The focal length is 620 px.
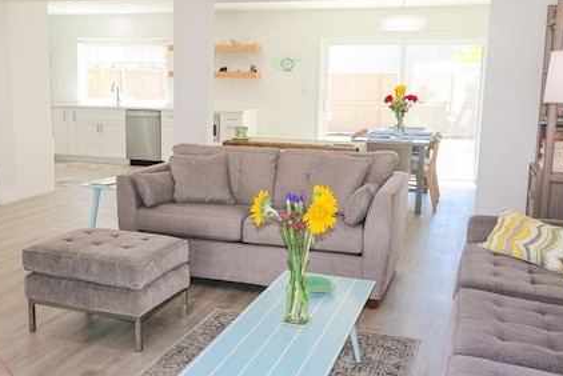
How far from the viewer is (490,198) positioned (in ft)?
17.7

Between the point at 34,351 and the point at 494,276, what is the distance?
230cm

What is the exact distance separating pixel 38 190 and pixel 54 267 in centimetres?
453

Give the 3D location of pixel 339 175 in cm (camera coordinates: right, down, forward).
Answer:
(39, -9, 421)

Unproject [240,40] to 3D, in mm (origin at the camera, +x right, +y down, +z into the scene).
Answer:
(-651, -2346, 9805)

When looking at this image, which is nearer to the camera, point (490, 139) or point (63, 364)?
point (63, 364)

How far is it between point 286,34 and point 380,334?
22.9ft

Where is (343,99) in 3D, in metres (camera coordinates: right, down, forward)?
(0.96, -1.38, 9.64)

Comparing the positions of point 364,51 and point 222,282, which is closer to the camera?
point 222,282

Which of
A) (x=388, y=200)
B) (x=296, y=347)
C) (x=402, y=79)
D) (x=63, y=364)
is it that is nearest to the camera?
(x=296, y=347)

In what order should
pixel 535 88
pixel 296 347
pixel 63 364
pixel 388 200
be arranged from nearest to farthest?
pixel 296 347 → pixel 63 364 → pixel 388 200 → pixel 535 88

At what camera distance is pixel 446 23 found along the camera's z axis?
883cm

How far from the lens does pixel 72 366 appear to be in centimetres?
291

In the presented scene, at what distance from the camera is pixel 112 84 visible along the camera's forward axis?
10.4 m

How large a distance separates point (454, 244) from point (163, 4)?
18.5 feet

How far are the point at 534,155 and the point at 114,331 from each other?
3686 mm

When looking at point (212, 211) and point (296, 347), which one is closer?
point (296, 347)

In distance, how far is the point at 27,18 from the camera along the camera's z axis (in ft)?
22.9

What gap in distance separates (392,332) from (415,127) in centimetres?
587

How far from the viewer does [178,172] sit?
4425 millimetres

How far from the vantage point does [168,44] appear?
393 inches

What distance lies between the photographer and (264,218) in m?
2.45

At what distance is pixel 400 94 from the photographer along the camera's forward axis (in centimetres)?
706
